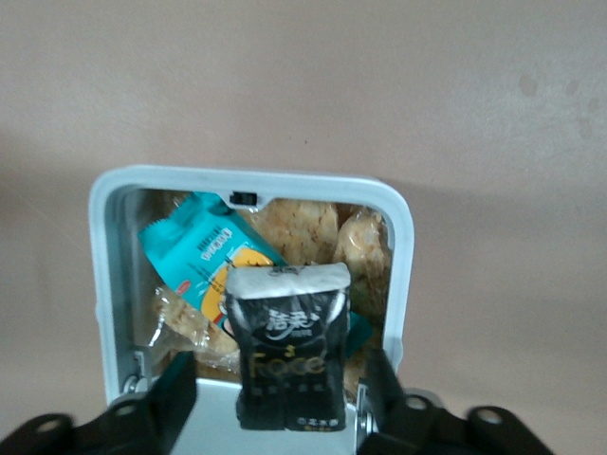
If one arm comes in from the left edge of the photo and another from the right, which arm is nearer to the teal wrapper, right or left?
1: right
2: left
2

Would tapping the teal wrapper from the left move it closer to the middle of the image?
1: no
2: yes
2

